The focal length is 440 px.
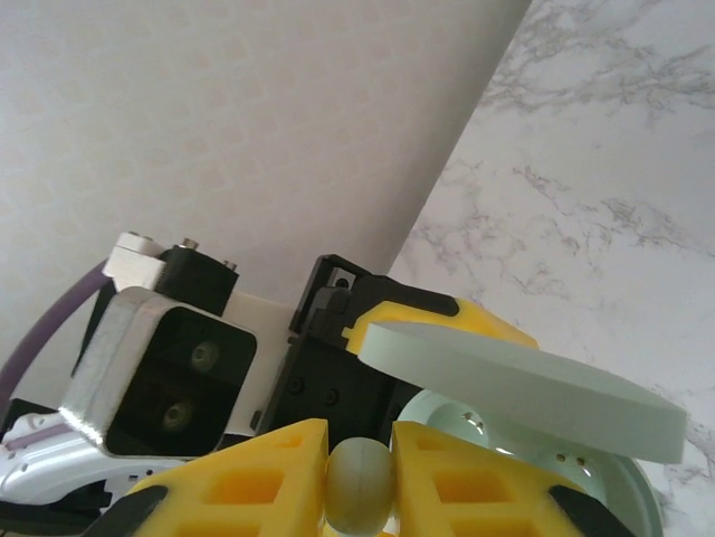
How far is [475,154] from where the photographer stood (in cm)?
63.5

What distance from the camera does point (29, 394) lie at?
642 mm

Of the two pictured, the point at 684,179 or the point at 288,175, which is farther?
the point at 288,175

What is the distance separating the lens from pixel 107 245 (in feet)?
1.95

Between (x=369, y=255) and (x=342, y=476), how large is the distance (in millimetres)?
697

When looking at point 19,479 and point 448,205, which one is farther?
point 448,205

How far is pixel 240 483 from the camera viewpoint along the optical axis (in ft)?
0.23

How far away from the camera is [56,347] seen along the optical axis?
63.2cm

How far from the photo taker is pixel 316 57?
2.003ft

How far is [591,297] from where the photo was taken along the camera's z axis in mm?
425

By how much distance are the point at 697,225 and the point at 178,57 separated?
0.59 metres

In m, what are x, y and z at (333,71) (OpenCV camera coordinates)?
(-0.037, -0.284, 0.627)

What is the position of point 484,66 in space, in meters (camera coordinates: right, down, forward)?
(0.206, -0.333, 0.716)

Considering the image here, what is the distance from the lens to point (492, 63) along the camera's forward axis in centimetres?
71.9

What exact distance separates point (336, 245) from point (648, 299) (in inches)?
18.51

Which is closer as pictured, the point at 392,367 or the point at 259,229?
the point at 392,367

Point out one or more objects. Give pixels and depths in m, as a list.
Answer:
- pale green earbud [359,483]: 0.082 m
